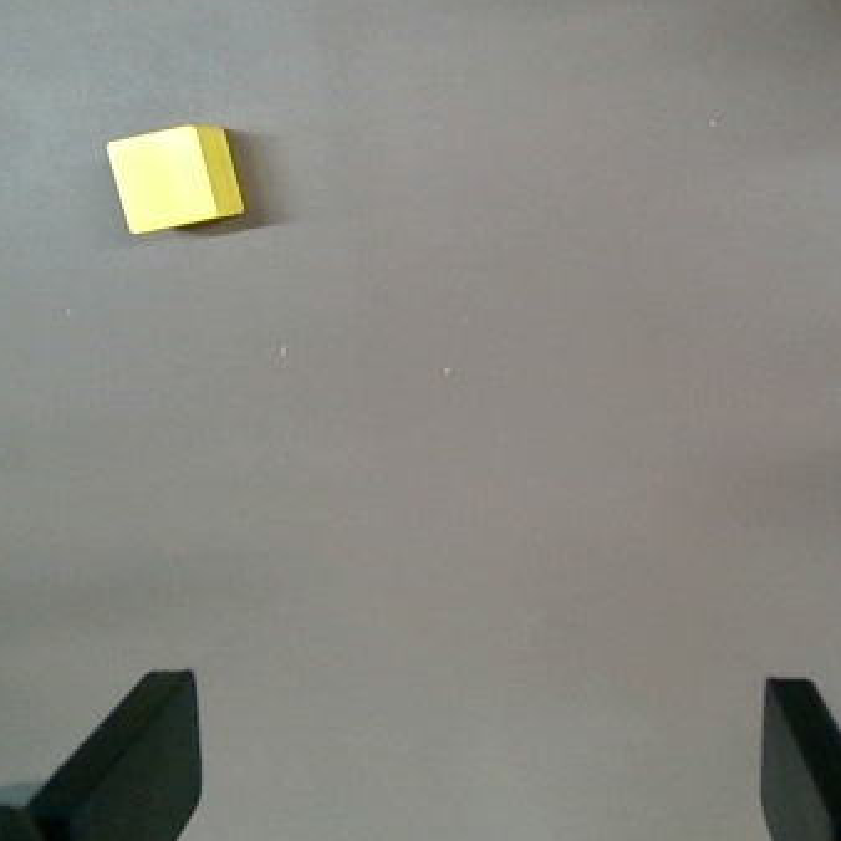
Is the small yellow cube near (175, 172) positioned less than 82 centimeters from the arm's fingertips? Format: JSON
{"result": true}
